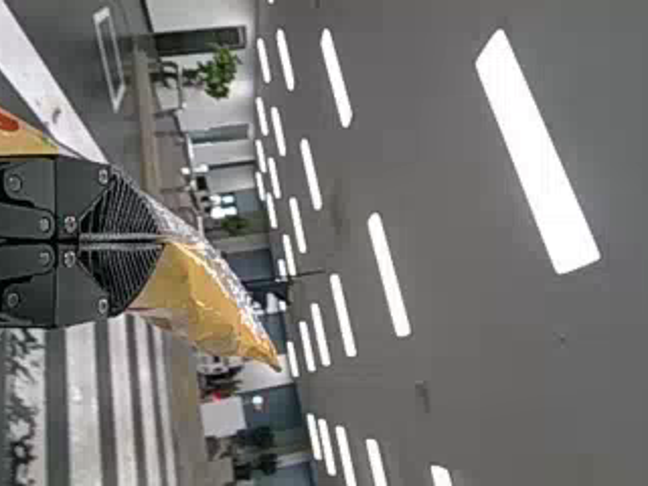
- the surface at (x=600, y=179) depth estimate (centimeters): 189.3
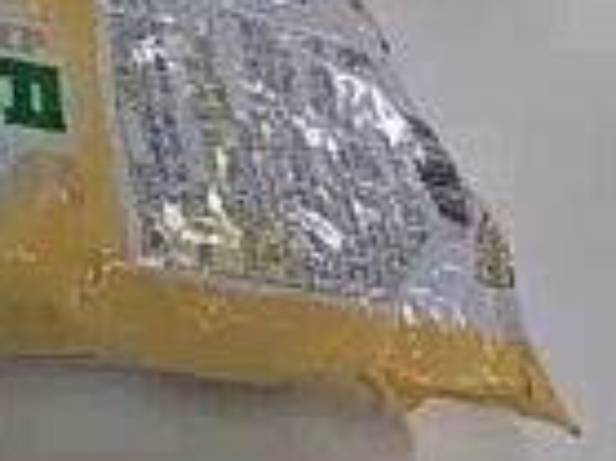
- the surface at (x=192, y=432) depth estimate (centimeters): 23.3
